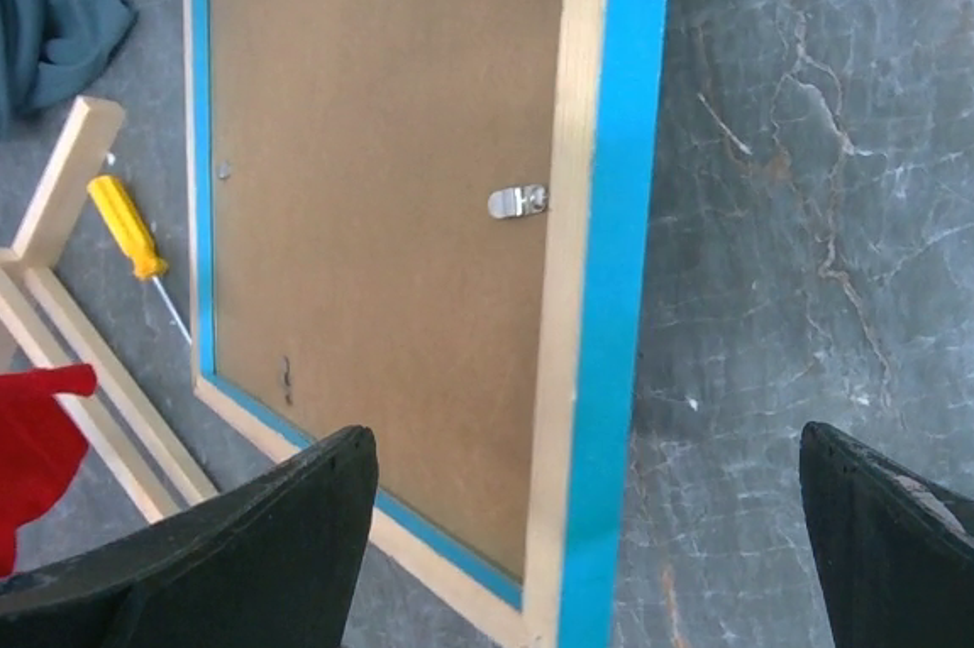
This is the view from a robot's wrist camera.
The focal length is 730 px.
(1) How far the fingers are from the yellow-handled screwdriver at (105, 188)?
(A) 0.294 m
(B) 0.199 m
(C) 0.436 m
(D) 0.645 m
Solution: C
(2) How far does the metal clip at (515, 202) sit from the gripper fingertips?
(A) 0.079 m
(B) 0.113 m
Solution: A
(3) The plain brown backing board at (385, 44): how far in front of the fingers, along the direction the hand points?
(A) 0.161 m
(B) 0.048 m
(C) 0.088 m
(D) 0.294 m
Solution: A
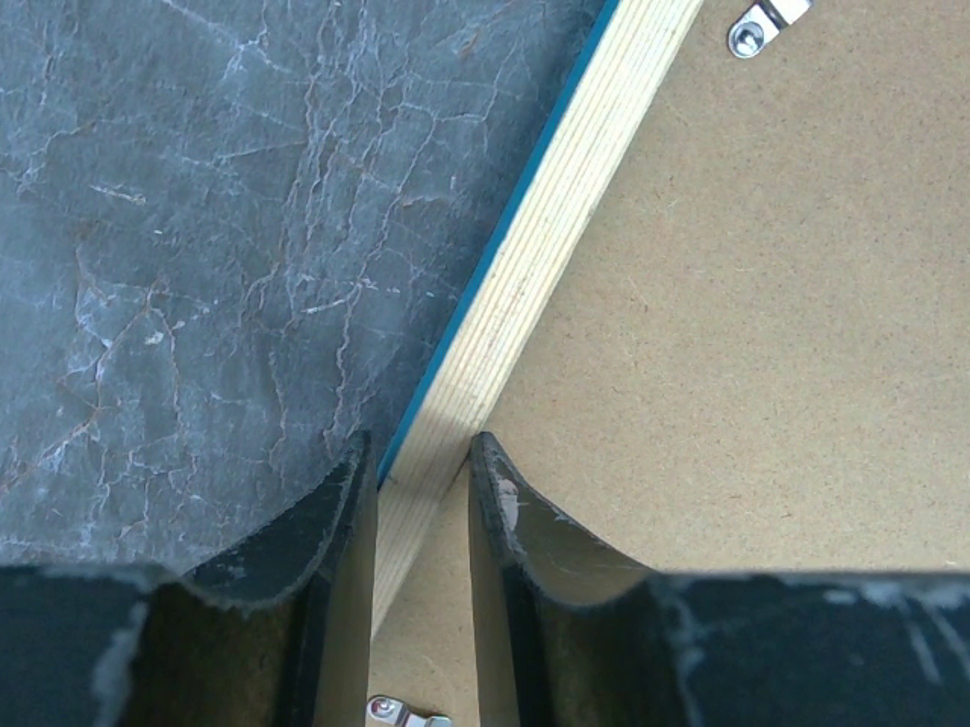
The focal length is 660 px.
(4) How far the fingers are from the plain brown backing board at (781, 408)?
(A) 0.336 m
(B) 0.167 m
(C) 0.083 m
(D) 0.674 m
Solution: C
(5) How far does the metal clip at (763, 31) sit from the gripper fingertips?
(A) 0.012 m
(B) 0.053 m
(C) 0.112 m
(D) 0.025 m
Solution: C
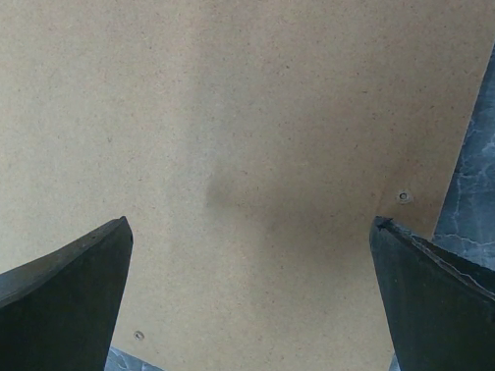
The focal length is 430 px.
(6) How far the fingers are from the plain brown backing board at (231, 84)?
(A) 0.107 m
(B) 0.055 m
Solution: B
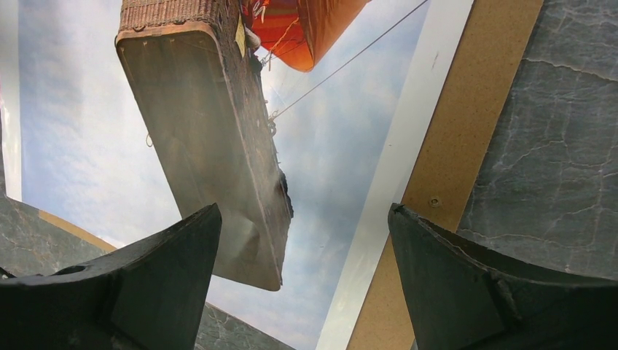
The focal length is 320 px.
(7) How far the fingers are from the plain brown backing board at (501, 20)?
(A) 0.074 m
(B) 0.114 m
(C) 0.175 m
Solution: B
